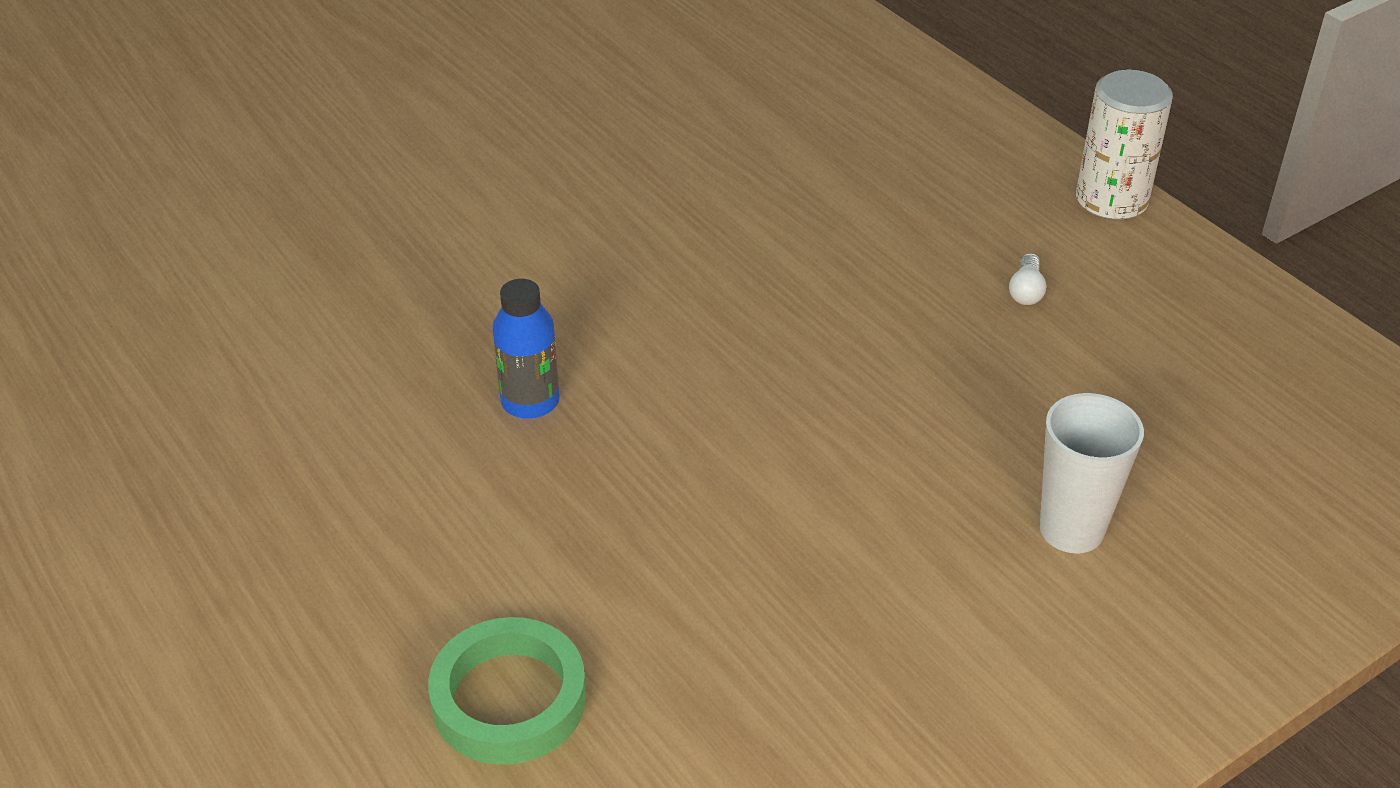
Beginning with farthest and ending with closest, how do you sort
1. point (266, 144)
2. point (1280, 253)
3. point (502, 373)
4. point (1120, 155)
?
point (1280, 253) → point (266, 144) → point (1120, 155) → point (502, 373)

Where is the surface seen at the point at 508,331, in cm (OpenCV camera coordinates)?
(-14.6, -4.8, 128.2)

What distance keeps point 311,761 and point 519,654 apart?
156mm

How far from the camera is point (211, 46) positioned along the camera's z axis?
1740mm

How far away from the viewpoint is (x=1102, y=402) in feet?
3.94

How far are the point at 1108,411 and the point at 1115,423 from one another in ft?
0.03

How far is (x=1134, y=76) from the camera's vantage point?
147.5 cm

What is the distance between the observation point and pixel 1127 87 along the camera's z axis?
4.797 ft

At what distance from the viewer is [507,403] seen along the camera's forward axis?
1334mm

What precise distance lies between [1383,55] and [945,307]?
1.46 meters

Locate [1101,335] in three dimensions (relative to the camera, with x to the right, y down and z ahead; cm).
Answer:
(33.6, -4.9, 140.9)

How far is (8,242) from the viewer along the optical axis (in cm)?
150.2

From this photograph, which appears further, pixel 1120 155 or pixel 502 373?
pixel 1120 155

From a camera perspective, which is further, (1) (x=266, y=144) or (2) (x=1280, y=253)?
(2) (x=1280, y=253)

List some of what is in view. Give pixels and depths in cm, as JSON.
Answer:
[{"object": "bottle", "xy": [525, 352], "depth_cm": 128.8}, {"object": "bulb", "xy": [1028, 281], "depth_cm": 141.6}]

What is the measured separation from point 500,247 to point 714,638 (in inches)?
18.83

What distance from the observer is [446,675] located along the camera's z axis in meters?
1.12

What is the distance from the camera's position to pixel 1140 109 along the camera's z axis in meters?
1.44
